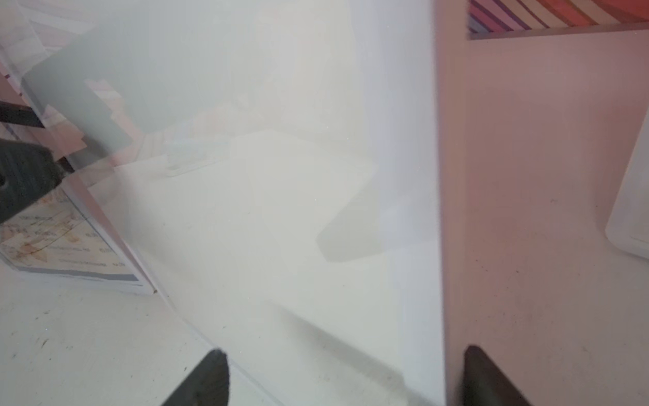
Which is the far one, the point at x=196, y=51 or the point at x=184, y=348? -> It's the point at x=184, y=348.
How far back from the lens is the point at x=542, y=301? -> Looks like 20 cm.
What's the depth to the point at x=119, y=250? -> Around 30 cm.
